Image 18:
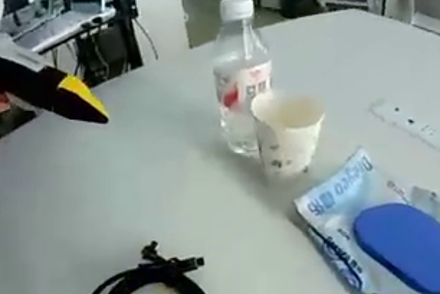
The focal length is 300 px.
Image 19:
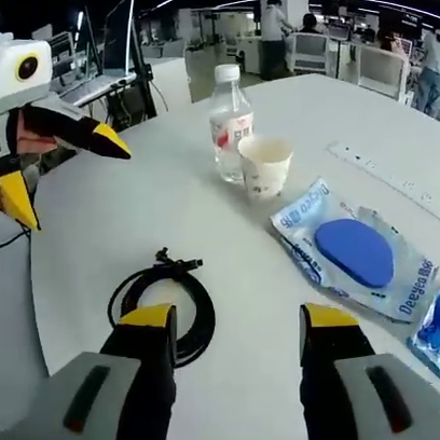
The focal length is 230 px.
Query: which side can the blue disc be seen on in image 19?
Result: Right
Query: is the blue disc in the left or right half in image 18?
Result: Right
